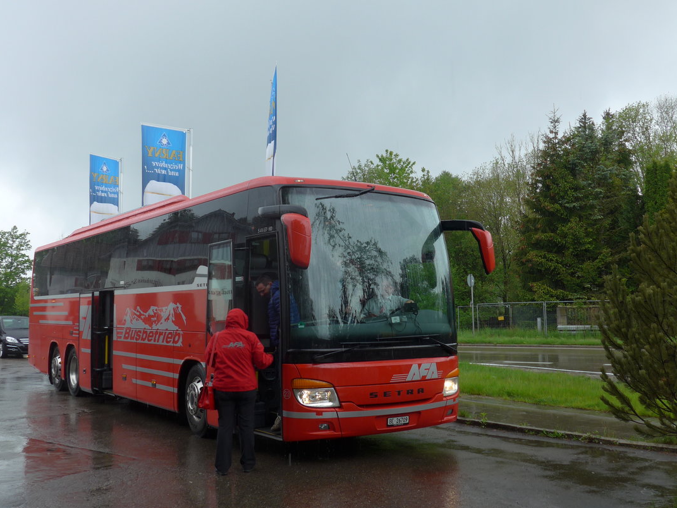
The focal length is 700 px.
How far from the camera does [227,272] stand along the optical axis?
8918mm

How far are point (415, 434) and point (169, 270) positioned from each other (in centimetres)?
440

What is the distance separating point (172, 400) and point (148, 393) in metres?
1.14

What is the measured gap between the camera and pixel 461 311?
34.6 metres

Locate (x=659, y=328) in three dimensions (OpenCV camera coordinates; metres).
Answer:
(2.49, 0.58, 5.39)

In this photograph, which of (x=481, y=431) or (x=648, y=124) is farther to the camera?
(x=648, y=124)

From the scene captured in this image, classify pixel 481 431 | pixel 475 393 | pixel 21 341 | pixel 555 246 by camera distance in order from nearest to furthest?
pixel 481 431, pixel 475 393, pixel 21 341, pixel 555 246

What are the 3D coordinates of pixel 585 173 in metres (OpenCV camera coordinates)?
(13.98, -4.56, 39.29)

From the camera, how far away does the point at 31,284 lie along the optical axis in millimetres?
18269

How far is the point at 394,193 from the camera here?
29.0 feet

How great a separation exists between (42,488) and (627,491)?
19.0 ft

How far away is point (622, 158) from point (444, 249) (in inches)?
1420

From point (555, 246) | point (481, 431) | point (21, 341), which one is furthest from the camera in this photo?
point (555, 246)

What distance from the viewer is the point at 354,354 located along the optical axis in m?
7.72

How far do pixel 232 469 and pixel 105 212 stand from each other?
68.0 feet

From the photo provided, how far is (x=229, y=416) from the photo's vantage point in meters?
7.64

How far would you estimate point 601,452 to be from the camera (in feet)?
27.7

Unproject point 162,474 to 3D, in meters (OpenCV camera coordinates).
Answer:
(-1.93, 2.41, 7.69)

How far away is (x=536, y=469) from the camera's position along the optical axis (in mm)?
7579

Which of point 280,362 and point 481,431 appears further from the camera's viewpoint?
point 481,431

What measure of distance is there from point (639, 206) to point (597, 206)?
2190mm

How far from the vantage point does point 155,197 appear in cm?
2064

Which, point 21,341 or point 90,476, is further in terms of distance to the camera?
point 21,341
